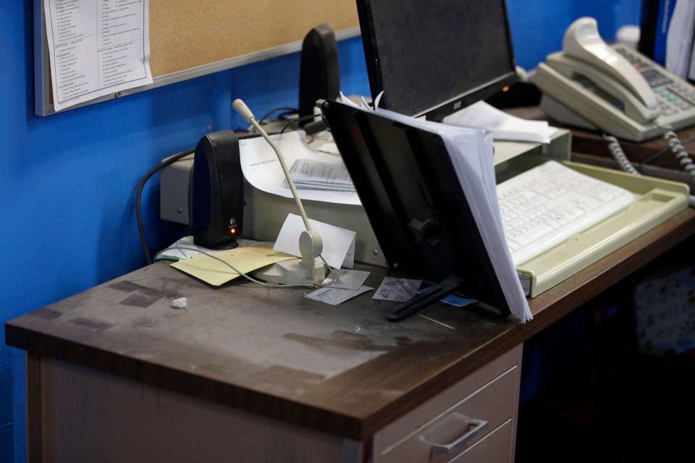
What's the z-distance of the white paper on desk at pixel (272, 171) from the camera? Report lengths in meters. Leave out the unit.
2.06
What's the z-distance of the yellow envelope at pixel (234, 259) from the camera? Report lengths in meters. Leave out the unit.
1.96
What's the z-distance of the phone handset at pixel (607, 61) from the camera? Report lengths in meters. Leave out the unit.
2.43
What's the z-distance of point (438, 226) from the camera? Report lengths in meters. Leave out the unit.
1.81
